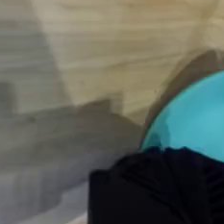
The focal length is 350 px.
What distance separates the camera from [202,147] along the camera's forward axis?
0.20 m

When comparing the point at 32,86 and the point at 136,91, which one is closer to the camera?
the point at 32,86

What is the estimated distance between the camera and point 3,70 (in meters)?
0.12

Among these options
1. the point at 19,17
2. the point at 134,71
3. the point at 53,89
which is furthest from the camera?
the point at 134,71

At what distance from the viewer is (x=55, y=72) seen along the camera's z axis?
5.58 inches

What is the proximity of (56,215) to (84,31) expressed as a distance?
0.10 m

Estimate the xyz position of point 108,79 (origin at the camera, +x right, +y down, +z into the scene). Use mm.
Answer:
(-2, -15, 166)

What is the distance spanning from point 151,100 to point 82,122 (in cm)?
4.9

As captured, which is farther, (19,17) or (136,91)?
(136,91)

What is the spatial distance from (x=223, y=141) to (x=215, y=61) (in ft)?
0.18

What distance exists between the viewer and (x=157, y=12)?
0.563ft

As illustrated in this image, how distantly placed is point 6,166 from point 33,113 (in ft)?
0.08

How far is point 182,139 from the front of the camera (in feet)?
0.64

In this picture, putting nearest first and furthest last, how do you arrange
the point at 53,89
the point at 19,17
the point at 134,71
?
the point at 19,17, the point at 53,89, the point at 134,71

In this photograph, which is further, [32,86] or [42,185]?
[42,185]

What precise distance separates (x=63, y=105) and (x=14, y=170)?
0.115 feet

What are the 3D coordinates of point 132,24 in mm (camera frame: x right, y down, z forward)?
(9, -40, 163)

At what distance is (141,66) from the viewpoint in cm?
18.0

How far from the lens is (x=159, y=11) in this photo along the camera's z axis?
172 millimetres

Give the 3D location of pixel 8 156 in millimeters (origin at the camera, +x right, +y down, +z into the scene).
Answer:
(-43, 18, 141)

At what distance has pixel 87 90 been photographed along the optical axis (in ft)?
0.52

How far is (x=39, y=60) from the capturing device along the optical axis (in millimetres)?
134

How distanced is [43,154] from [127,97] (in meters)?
0.05
